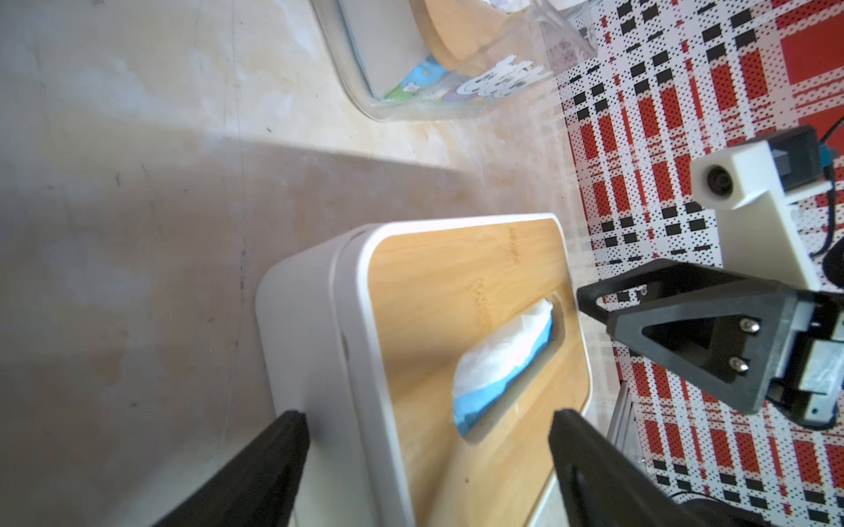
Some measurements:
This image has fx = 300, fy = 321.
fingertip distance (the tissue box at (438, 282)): 4.4 centimeters.
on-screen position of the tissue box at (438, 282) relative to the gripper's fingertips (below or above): Above.
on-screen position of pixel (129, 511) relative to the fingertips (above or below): Below.
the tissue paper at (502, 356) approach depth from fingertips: 3.7 centimeters.
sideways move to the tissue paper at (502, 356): 3.3 centimeters to the right.
